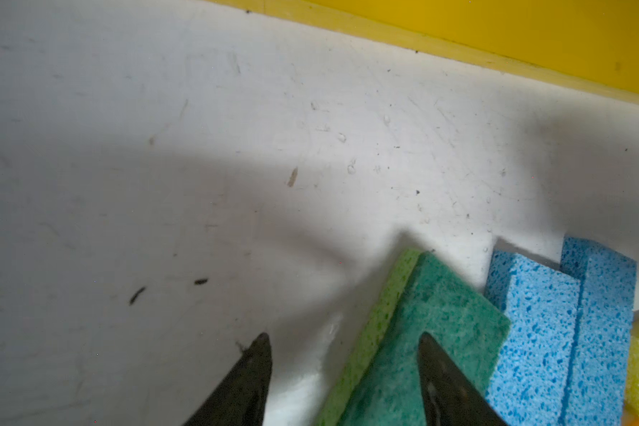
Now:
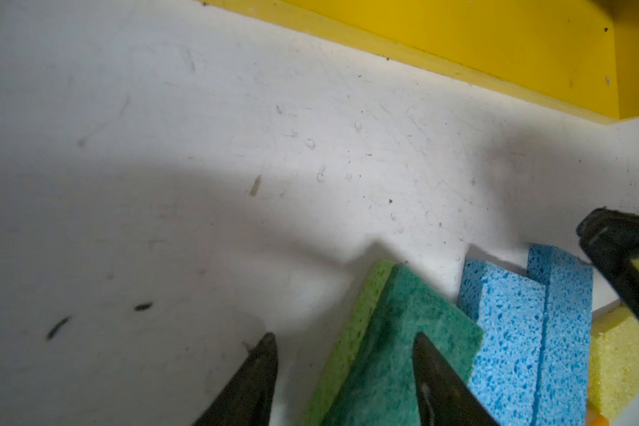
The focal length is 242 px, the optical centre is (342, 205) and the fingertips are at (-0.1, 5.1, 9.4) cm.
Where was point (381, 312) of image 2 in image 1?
[408, 297]
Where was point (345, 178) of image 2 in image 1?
[374, 170]
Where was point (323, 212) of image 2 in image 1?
[353, 202]
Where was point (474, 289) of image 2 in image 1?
[501, 281]
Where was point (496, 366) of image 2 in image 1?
[523, 357]
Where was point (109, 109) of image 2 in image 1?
[172, 111]
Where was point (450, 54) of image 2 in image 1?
[481, 44]
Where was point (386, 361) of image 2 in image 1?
[413, 342]
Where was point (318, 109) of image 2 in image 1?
[349, 105]
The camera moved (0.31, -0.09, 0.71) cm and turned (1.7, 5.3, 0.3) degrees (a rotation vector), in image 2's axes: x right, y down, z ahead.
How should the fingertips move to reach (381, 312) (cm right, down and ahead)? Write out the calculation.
In image 1: (408, 297)
Lens distortion: small
Corrected for the turn = (408, 297) rotated by (-1.7, -5.3, -0.3) degrees = (386, 303)
Shift in y = 303 - 312 = -9 px, too small to triangulate
Depth ≈ 10.5 cm
Right of the camera ≈ 1.7 cm
Down from the camera ≈ 4.3 cm
From the fingertips = (right, down, depth) - fingertips = (1.7, 4.3, 10.5) - (-0.1, 5.1, 9.4) = (1.8, -0.8, 1.1) cm
Between the fingers? maybe
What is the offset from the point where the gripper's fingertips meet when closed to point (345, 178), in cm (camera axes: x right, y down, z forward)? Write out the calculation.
In image 1: (374, 170)
Lens distortion: small
Corrected for the turn = (374, 170) rotated by (-1.7, -5.3, -0.3) degrees = (351, 177)
Shift in x = 351 - 345 = 6 px, too small to triangulate
Depth ≈ 11.5 cm
Right of the camera = (x - centre x) · depth / focal length = (345 - 342) · 11.5 / 242 = 0.1 cm
Down from the camera = (y - centre y) · depth / focal length = (178 - 205) · 11.5 / 242 = -1.3 cm
From the fingertips = (right, down, depth) - fingertips = (0.1, -1.3, 11.5) - (-0.1, 5.1, 9.4) = (0.2, -6.4, 2.1) cm
Between the fingers? no
